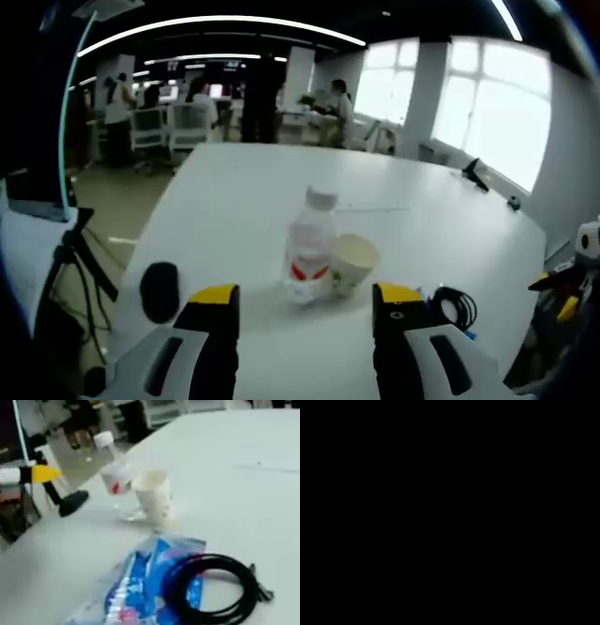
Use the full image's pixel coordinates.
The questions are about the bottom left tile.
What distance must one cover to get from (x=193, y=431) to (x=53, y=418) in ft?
14.09

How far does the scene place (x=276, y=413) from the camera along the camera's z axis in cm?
84.3

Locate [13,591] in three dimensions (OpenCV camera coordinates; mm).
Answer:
(-269, 152, 408)

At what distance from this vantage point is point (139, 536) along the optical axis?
0.43 m

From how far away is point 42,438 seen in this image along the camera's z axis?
4.57m

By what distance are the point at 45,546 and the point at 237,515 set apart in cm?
40.6

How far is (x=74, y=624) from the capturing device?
0.28m

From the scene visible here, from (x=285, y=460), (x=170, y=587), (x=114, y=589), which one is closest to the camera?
(x=170, y=587)

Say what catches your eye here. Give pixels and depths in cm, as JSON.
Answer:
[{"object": "blue plastic packet", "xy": [124, 601], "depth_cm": 28.5}, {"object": "cup", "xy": [155, 497], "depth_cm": 40.3}, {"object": "bottle", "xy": [116, 484], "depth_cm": 43.8}]

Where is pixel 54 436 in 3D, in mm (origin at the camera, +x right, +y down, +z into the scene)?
(-1822, -1508, 4315)

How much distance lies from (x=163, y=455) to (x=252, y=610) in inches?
23.16

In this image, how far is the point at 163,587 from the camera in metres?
0.29

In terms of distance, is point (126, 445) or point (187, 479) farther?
point (126, 445)

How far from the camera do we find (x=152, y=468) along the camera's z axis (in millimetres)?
681

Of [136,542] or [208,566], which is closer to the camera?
[208,566]

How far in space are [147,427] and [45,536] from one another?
8.789 feet

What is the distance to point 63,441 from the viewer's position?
14.075 feet

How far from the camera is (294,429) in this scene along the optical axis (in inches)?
25.63
